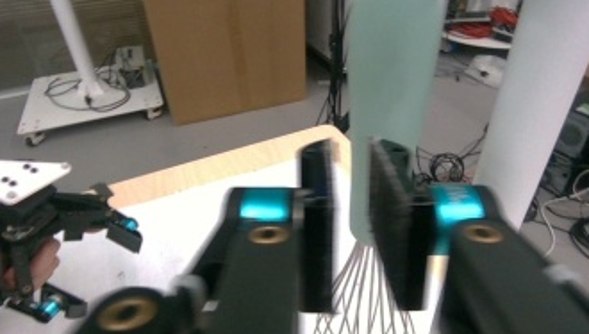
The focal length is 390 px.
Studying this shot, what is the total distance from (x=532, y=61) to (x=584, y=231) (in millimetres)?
1599

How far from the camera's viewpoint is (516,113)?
0.330ft

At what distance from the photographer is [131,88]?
2.184 metres

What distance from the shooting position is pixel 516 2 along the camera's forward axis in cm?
266.6

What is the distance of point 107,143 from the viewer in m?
1.926

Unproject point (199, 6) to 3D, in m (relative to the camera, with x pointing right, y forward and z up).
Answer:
(-0.429, 1.746, 0.724)

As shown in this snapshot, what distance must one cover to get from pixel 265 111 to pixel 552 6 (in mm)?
2059

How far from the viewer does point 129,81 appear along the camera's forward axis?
219.6 centimetres

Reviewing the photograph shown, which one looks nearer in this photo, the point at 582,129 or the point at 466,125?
the point at 582,129

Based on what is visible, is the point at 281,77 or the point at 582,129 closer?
the point at 582,129

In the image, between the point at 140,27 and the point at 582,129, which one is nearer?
the point at 582,129

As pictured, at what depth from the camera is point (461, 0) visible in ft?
9.014

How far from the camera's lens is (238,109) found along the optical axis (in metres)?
2.107

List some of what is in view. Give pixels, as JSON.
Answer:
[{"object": "whisk", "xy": [366, 327]}]

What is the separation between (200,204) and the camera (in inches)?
24.13

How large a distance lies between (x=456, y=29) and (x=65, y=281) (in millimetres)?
2775

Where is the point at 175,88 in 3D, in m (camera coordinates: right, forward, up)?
(-0.584, 1.932, 0.389)

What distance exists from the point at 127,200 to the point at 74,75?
2.068 metres
